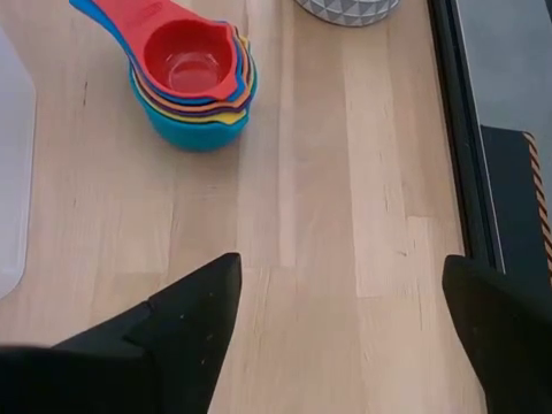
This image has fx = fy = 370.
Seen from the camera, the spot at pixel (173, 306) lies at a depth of 7 cm.
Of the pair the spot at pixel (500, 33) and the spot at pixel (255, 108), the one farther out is the spot at pixel (500, 33).
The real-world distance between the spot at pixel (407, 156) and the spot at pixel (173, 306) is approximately 30 cm.
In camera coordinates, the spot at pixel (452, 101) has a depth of 34 cm.
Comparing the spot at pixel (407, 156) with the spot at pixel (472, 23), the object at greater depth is the spot at pixel (472, 23).
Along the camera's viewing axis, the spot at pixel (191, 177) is 30 cm out.
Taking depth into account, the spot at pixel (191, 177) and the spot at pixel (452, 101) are 25 cm apart.
